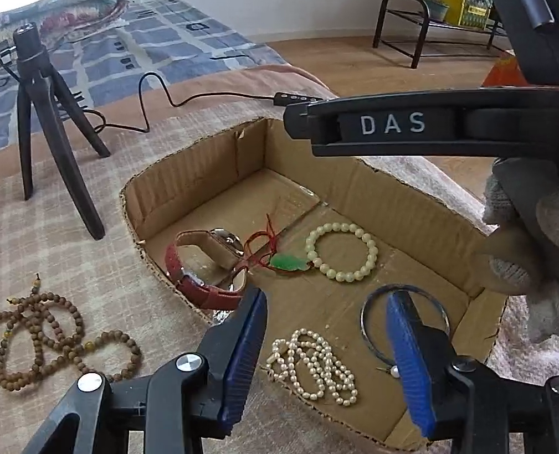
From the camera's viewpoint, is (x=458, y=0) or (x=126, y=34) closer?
(x=126, y=34)

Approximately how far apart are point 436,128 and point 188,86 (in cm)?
48.7

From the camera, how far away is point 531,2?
6.2 cm

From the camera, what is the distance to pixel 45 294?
0.23 m

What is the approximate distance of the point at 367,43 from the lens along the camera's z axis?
1.75 m

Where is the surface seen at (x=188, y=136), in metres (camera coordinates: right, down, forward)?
(-0.113, -0.108, 0.396)

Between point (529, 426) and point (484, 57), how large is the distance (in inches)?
106.63

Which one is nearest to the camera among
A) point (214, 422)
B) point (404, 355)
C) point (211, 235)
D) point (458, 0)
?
point (214, 422)

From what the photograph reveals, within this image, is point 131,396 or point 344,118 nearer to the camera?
point 131,396

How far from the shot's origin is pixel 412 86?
53.33 inches

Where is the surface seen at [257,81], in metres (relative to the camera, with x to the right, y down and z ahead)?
(-0.040, -0.233, 0.514)

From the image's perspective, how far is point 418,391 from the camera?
7.3cm

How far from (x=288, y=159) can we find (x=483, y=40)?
2.95m

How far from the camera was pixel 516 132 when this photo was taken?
7.2 cm

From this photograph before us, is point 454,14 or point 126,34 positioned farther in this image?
point 454,14

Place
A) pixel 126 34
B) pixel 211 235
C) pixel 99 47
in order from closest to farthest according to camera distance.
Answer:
pixel 211 235
pixel 99 47
pixel 126 34

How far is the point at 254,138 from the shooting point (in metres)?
0.32

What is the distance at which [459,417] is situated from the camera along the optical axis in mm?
60

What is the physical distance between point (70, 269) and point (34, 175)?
0.18m

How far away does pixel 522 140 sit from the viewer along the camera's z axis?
0.236ft

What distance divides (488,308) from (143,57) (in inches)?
30.08

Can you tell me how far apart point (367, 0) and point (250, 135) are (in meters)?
1.96

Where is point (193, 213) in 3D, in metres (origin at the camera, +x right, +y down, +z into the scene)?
(-0.078, -0.012, 0.303)
